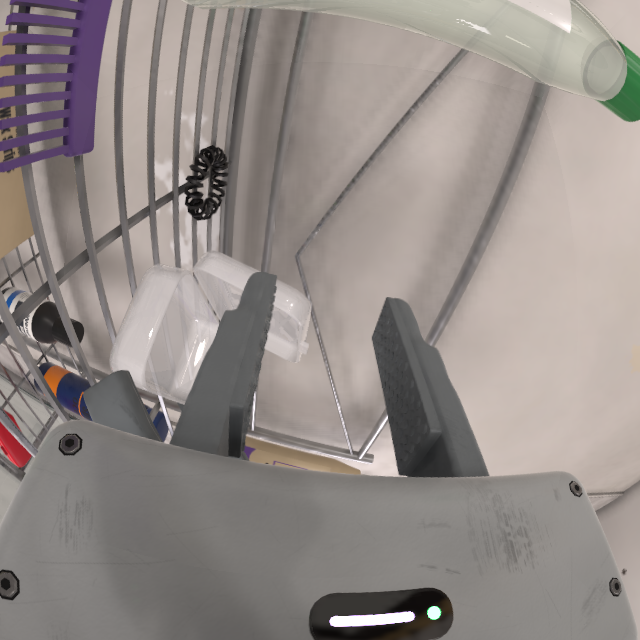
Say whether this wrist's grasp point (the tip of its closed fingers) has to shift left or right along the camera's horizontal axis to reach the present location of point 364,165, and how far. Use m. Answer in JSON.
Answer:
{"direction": "right", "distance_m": 0.027}

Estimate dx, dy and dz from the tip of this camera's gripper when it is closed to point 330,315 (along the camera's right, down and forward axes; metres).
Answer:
(0.008, 0.006, 0.184)

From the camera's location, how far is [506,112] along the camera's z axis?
182 millimetres

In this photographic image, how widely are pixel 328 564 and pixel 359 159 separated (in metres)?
0.25

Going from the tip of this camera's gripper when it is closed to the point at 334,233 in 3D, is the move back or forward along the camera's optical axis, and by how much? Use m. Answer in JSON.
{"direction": "forward", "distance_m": 0.128}

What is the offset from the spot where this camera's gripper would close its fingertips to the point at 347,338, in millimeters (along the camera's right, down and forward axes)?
(26, 30, 199)

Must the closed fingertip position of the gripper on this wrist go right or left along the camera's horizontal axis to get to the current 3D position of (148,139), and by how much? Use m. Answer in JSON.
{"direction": "left", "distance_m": 0.076}

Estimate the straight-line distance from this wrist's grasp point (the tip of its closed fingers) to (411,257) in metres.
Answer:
0.16

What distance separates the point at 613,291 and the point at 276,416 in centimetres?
46.2

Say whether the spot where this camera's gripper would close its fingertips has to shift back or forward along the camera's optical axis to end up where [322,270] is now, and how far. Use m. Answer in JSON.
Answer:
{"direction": "forward", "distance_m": 0.153}

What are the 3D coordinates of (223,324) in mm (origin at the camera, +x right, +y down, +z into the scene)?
(-28, 1, 93)

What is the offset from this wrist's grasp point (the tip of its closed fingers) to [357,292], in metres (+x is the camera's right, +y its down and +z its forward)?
(0.032, -0.015, 0.161)

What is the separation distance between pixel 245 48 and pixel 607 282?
1.240 ft

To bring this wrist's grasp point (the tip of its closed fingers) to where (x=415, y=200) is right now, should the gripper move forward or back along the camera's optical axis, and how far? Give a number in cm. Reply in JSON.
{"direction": "forward", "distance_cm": 9.7}

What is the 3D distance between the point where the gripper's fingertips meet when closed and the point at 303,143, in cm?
15.1

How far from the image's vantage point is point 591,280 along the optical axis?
24.6cm

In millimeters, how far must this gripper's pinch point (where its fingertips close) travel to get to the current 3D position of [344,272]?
155

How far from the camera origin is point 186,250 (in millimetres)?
307

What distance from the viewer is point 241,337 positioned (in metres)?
0.09

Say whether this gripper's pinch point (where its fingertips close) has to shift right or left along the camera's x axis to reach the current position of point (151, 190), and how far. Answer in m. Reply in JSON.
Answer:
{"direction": "left", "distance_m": 0.079}
